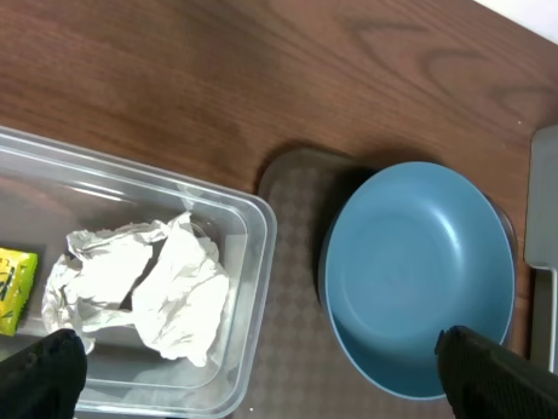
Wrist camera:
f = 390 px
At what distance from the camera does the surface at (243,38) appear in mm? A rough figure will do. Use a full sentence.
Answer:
The surface at (243,38) sits 360 mm from the camera.
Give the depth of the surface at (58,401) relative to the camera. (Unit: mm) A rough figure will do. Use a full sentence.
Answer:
The picture puts the surface at (58,401) at a depth of 82 mm.
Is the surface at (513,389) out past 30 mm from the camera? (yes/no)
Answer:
yes
